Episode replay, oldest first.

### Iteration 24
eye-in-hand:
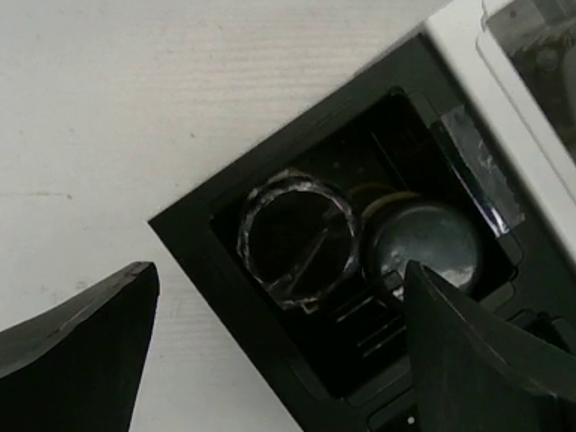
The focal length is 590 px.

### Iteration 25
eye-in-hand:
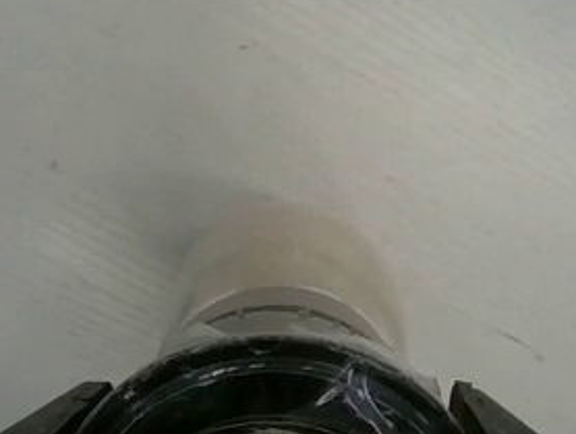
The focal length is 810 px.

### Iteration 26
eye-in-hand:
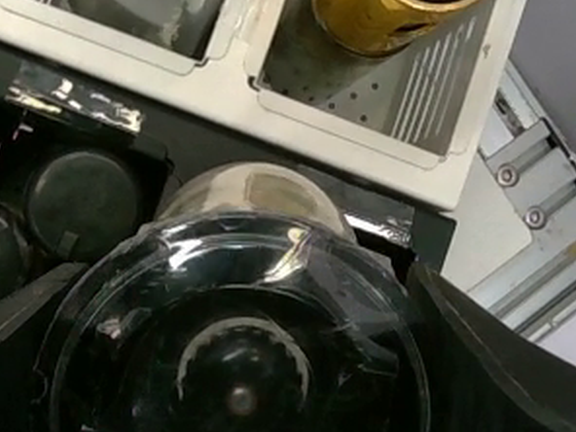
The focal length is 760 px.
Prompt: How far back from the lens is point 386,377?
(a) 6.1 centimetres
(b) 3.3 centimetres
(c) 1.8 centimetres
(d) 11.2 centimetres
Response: (d) 11.2 centimetres

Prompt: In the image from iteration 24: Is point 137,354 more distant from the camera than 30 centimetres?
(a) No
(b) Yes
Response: (a) No

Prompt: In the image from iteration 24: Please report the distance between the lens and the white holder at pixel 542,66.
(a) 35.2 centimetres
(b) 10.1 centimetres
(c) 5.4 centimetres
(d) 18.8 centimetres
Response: (d) 18.8 centimetres

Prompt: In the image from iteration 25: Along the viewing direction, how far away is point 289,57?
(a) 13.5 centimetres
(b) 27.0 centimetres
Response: (b) 27.0 centimetres

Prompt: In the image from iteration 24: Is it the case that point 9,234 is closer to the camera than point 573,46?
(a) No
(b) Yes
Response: (a) No

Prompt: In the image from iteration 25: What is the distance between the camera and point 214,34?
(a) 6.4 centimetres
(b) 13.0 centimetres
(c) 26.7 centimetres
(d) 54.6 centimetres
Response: (c) 26.7 centimetres

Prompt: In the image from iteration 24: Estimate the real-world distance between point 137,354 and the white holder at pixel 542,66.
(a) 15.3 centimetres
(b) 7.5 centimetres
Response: (a) 15.3 centimetres

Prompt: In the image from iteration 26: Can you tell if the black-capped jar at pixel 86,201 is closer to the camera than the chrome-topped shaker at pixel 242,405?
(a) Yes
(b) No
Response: (b) No

